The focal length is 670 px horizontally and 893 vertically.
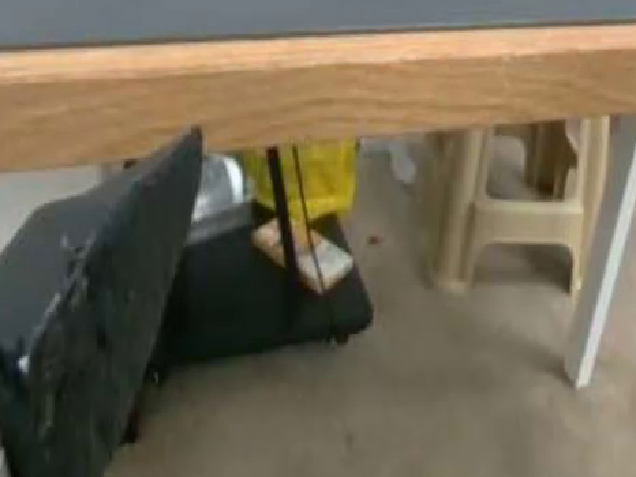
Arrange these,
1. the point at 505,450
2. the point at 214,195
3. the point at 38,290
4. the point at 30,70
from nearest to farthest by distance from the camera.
the point at 38,290 → the point at 30,70 → the point at 505,450 → the point at 214,195

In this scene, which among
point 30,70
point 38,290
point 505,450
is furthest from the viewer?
point 505,450

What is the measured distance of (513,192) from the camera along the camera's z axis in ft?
5.44

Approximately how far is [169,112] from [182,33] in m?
0.02

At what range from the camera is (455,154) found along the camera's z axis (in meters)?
1.39

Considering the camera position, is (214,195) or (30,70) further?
(214,195)

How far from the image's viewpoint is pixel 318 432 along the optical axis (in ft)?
3.86

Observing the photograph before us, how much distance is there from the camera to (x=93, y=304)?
95 millimetres

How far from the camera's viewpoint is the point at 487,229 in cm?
140.1

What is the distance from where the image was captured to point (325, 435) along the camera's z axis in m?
1.17

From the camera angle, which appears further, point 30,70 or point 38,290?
point 30,70

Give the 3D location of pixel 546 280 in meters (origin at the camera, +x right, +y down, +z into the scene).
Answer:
(0.526, 0.072, 1.476)

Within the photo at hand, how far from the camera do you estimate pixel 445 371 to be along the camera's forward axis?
127.4 cm

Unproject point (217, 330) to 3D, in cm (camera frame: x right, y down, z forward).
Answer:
(-17.6, 12.4, 125.3)

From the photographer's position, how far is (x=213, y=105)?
0.744ft

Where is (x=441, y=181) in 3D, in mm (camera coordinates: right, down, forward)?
(280, -96, 1464)

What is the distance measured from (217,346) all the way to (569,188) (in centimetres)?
95.6

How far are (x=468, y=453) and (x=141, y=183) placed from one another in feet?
3.64

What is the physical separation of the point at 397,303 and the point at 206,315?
1.306 ft

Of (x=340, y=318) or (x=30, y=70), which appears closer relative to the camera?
(x=30, y=70)

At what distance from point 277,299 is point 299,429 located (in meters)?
0.21

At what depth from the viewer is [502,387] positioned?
1246 millimetres

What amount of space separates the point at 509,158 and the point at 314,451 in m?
0.93
